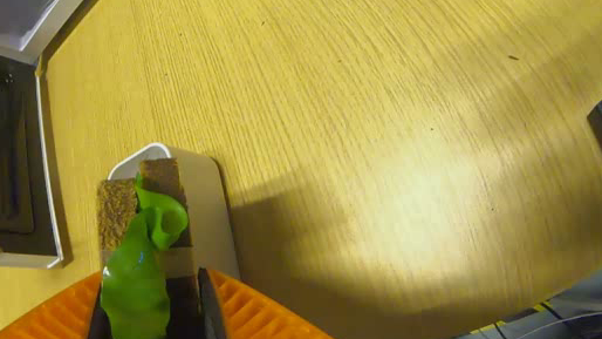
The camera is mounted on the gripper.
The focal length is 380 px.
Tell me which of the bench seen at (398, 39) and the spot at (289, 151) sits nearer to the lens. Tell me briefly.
Going with the bench seen at (398, 39).
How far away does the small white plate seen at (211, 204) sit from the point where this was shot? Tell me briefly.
Looks like 233 mm.
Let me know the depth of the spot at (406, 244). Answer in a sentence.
Its depth is about 198 mm.
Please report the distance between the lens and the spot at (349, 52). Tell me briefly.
Around 218 mm.
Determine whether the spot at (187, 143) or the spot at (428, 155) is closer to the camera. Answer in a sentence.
It looks like the spot at (428, 155) is nearer.
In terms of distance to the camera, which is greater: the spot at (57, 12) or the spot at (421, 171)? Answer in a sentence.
That's the spot at (57, 12).
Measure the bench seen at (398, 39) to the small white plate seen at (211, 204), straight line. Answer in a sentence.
My estimate is 158 mm.
